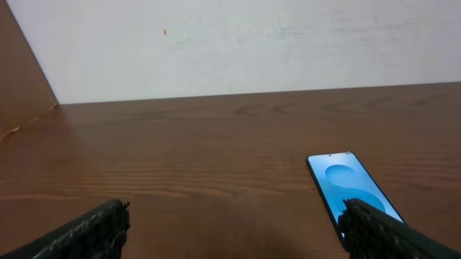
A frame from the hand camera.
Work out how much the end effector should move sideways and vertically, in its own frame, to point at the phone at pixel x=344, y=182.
Shift 0.150 m right and 0.127 m down.

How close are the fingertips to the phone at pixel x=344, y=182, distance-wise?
That's about 0.264 m.

